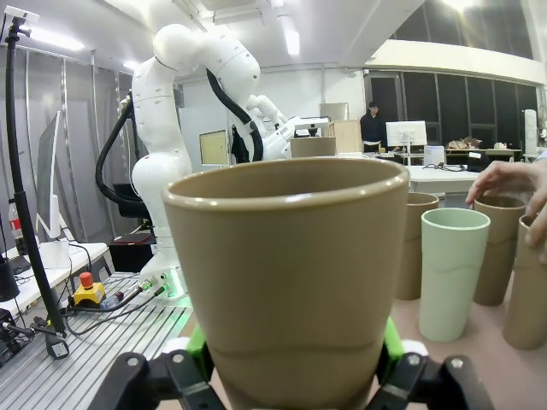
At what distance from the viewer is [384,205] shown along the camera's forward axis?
0.210 feet

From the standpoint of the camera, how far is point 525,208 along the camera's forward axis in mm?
321

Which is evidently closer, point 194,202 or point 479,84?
point 194,202

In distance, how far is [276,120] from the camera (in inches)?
94.27

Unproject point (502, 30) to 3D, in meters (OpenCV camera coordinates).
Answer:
(4.837, -3.868, 4.160)

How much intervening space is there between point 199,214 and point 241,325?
29mm

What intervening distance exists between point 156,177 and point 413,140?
548.8 centimetres

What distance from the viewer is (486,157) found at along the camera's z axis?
1710mm

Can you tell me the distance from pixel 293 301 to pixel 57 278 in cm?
92.6

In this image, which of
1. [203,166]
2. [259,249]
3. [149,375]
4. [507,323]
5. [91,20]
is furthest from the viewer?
[203,166]

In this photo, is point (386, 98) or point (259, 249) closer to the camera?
point (259, 249)

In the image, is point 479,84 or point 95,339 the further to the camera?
point 479,84

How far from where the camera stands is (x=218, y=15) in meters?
3.06

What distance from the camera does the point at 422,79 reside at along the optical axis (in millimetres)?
5273

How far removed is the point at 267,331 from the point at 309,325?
1.0 centimetres

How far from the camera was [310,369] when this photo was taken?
74 millimetres

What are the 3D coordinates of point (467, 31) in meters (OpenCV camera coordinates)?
(3.927, -3.699, 4.425)

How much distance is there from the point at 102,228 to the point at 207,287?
4.73 m

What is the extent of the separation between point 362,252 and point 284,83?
6174 mm

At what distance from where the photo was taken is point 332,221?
2.36 inches

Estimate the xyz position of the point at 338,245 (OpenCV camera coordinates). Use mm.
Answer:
(14, 6, 62)

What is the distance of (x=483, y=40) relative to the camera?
172.93 inches

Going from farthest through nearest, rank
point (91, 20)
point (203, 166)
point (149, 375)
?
1. point (203, 166)
2. point (91, 20)
3. point (149, 375)
